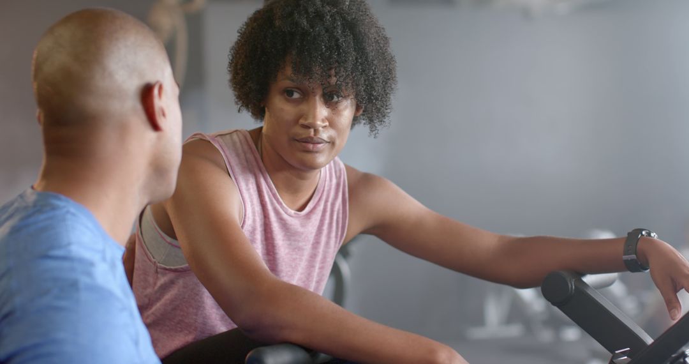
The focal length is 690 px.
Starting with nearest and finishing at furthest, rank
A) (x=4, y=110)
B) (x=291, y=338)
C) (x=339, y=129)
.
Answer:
(x=291, y=338)
(x=339, y=129)
(x=4, y=110)

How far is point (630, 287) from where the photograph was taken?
3.61 meters

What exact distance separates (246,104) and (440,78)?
2.14 metres

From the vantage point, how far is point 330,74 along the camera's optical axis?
142 centimetres

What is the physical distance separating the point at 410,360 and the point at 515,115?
286cm

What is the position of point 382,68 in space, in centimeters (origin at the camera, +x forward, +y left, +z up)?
(155, -9, 26)

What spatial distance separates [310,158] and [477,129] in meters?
2.41

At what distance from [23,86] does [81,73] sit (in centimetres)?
279

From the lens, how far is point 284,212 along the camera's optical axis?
4.80 ft

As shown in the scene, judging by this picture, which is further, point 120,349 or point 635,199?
point 635,199

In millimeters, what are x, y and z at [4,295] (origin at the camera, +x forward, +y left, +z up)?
(688, 341, -114)

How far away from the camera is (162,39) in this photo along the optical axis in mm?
3367

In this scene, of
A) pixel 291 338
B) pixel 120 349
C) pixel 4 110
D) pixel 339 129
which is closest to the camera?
pixel 120 349

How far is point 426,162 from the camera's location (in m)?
3.65

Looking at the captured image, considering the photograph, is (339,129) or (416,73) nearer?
(339,129)

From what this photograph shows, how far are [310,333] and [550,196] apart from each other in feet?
9.87

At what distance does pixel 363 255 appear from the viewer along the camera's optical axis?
11.8 ft

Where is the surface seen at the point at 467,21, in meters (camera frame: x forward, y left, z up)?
(3.63, -0.65, 0.85)

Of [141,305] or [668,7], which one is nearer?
[141,305]

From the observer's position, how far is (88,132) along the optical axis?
2.71ft

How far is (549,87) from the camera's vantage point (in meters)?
3.72

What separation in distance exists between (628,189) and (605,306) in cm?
277

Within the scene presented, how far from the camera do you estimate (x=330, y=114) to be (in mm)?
1429
